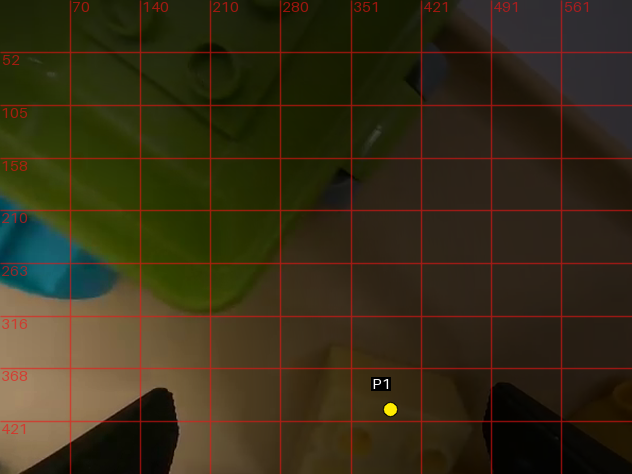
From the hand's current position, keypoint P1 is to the right.
